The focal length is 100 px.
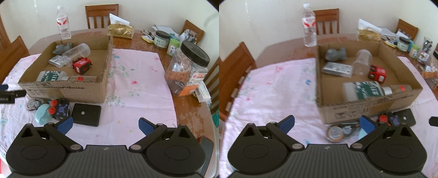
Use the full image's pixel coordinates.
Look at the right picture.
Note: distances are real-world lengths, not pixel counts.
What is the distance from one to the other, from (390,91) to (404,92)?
3.9cm

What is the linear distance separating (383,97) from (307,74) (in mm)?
238

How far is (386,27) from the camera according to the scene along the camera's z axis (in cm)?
108.0

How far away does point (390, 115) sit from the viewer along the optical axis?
0.189m

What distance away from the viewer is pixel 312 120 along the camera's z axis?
222 mm

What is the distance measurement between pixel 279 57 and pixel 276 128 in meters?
0.438

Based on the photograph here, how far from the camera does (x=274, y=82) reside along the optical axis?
0.309m

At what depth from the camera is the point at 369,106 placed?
17.4cm

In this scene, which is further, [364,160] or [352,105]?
[352,105]

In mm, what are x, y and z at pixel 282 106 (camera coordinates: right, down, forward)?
(-117, 38, 246)

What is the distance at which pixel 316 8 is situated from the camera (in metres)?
0.863

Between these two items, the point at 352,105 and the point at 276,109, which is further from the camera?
the point at 276,109

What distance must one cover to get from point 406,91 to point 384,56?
0.221 meters

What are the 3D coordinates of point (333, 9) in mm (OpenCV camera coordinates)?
(65, -929, 863)

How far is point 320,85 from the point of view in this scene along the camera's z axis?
0.253 m

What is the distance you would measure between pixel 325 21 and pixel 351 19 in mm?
334

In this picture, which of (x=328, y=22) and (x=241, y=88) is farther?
(x=328, y=22)

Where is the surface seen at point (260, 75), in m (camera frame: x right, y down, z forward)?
(-0.268, -0.067, 0.341)

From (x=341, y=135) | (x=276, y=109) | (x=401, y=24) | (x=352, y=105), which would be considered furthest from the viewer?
(x=401, y=24)

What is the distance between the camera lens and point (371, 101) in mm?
162

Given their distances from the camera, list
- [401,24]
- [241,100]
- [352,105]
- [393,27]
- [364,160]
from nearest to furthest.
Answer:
[364,160]
[352,105]
[241,100]
[401,24]
[393,27]

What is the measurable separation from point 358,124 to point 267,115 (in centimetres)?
22.3

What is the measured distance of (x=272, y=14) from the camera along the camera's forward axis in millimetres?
805
